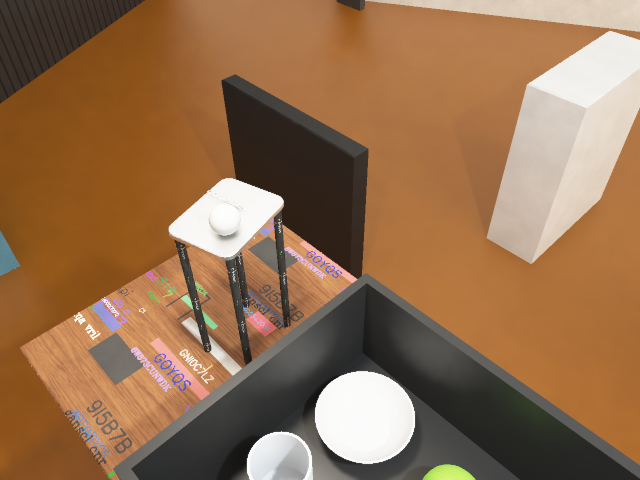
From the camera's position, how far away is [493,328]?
1783 mm

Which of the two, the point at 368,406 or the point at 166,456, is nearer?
the point at 166,456

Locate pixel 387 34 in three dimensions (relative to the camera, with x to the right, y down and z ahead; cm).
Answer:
(39.8, -121.1, 332.4)

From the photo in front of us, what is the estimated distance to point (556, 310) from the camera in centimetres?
183.1

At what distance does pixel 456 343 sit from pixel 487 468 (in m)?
0.195

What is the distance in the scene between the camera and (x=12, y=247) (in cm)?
208.0

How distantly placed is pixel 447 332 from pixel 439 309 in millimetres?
1147

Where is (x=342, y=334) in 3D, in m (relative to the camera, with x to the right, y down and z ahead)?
(0.032, 0.136, 0.813)

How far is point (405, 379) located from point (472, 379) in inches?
5.76

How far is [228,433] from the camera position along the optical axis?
717 mm

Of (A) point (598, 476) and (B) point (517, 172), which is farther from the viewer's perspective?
(B) point (517, 172)

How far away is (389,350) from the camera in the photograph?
833 mm

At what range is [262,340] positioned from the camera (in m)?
0.925

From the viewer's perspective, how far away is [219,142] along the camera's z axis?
100.31 inches

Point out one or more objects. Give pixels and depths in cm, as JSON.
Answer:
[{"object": "ball", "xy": [224, 219], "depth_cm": 68.7}]

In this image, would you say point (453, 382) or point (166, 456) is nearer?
point (166, 456)

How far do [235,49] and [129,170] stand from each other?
3.857ft

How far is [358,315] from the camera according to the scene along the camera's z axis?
2.688 feet
